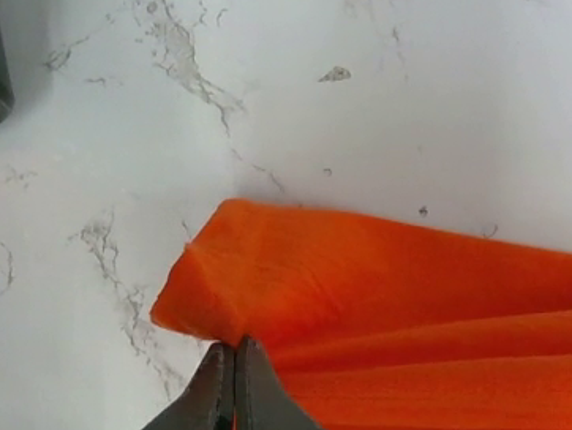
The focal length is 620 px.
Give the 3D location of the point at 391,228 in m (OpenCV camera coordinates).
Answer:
(0.037, 0.005, 0.225)

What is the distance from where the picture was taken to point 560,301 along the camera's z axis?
223mm

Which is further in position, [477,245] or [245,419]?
[477,245]

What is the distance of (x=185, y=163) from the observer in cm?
24.3

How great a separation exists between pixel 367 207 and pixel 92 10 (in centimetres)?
13.5

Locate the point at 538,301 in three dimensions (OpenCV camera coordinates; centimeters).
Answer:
(8.8, 3.1, 22.1)

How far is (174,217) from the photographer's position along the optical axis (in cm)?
24.1

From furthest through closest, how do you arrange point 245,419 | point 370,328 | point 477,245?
1. point 477,245
2. point 370,328
3. point 245,419

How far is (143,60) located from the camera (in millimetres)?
249

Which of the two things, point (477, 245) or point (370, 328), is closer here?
point (370, 328)

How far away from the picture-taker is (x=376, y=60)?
24.7 cm

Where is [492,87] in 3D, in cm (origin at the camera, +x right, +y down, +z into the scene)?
(7.7, -4.7, 24.5)

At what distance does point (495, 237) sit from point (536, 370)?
0.225ft

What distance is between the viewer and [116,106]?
0.247 meters

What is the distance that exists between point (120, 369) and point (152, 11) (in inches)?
5.57

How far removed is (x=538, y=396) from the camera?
0.175 meters

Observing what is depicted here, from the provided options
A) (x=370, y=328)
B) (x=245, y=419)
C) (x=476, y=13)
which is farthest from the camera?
(x=476, y=13)

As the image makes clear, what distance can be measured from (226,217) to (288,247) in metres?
0.025

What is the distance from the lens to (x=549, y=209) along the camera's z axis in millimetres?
238

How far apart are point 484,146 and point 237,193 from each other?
95mm

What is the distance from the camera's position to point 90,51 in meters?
0.249

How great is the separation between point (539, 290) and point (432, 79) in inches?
3.45

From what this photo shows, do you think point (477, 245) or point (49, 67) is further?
point (49, 67)
